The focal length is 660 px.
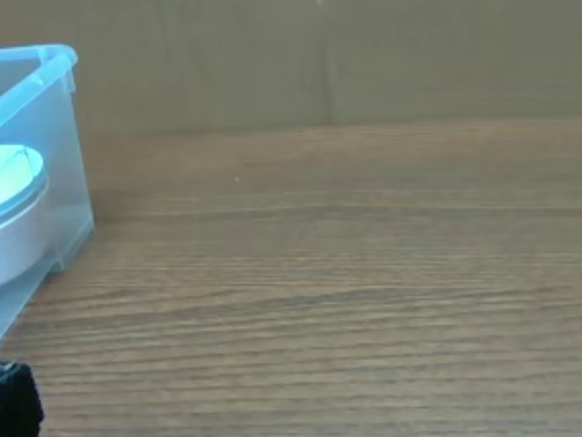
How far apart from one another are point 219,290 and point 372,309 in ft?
0.34

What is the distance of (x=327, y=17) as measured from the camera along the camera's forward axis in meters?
0.58

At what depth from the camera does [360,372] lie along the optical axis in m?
0.35

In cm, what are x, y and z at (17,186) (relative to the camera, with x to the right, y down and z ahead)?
(-17.0, -2.1, 42.8)

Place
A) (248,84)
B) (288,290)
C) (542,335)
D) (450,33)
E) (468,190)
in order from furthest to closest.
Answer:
1. (248,84)
2. (450,33)
3. (468,190)
4. (288,290)
5. (542,335)

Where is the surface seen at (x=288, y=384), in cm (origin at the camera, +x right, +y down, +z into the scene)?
(0.0, 8.6, 35.7)

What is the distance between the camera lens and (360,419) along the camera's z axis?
1.079 feet

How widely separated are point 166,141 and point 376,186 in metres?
0.24

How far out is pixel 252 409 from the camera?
34.6 cm

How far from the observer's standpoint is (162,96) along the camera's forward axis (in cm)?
65.6

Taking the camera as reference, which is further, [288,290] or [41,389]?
[288,290]

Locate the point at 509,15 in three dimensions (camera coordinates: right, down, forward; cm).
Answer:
(18.9, -17.6, 54.7)

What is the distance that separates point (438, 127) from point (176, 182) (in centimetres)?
23.9

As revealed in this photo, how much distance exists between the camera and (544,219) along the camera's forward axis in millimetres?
449

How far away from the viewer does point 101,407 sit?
0.36 m

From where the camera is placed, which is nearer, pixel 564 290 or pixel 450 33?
pixel 564 290

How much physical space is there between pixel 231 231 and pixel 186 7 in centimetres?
23.3

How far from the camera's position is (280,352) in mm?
379

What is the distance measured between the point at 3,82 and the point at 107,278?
16.6 centimetres

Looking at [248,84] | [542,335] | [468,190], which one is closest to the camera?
[542,335]

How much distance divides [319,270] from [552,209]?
0.17 metres

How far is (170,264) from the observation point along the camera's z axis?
0.47 m
